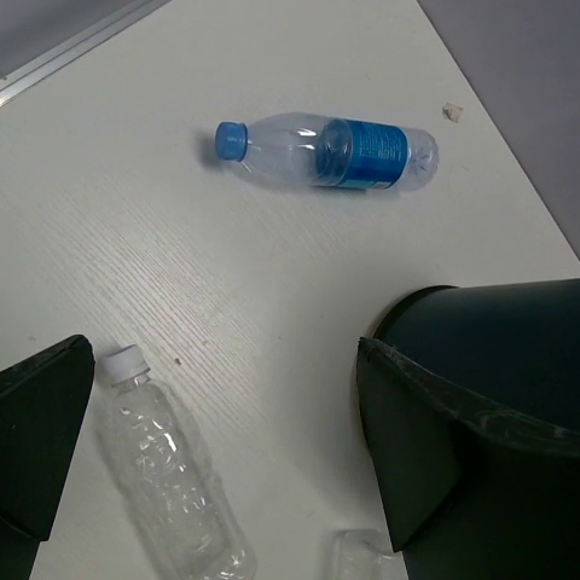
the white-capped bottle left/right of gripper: Left
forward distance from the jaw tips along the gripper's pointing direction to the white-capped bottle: 0.05m
